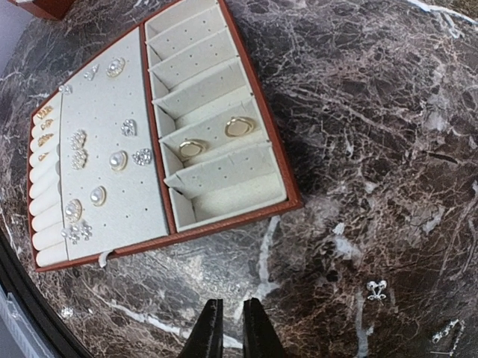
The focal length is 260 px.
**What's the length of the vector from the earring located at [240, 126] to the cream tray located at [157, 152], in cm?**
4.4 cm

